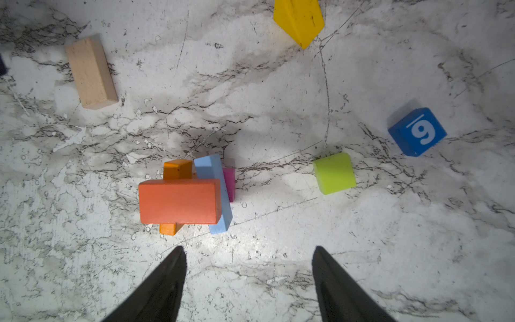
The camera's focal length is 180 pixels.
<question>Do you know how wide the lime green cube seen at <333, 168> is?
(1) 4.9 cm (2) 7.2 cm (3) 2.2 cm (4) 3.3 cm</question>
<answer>4</answer>
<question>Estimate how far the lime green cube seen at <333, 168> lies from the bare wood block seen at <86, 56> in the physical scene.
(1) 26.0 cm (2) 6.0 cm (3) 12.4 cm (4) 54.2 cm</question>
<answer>1</answer>
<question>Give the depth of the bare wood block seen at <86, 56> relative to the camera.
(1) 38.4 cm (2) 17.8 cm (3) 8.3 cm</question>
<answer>2</answer>
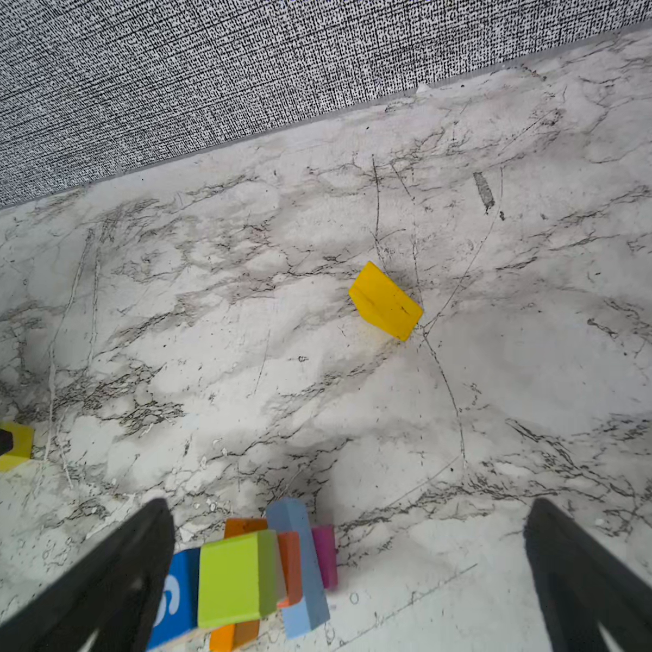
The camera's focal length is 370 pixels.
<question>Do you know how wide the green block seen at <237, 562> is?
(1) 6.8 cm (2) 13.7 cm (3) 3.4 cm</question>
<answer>3</answer>
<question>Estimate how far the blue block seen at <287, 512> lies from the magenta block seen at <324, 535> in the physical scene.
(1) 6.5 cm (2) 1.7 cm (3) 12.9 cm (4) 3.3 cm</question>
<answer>4</answer>
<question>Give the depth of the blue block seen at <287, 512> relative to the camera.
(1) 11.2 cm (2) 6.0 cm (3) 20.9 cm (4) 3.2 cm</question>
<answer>3</answer>
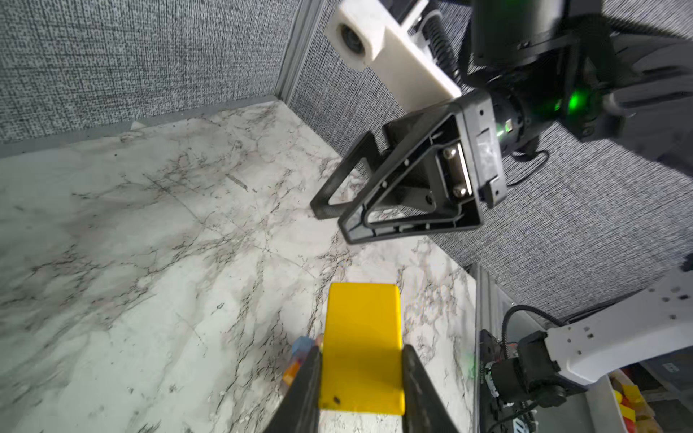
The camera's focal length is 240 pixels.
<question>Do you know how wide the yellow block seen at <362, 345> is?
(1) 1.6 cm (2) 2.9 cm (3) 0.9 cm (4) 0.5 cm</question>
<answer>2</answer>
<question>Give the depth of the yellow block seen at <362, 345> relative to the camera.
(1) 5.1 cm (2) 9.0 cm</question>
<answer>2</answer>
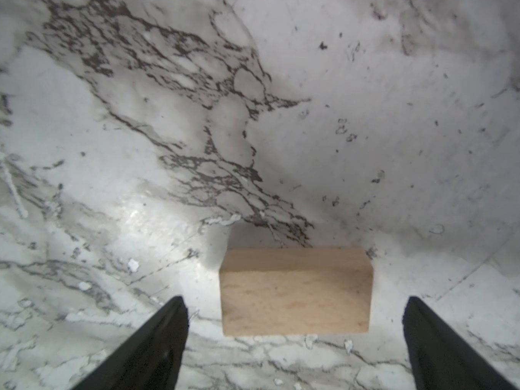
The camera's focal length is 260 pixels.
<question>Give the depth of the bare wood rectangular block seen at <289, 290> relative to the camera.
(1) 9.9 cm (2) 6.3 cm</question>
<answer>1</answer>
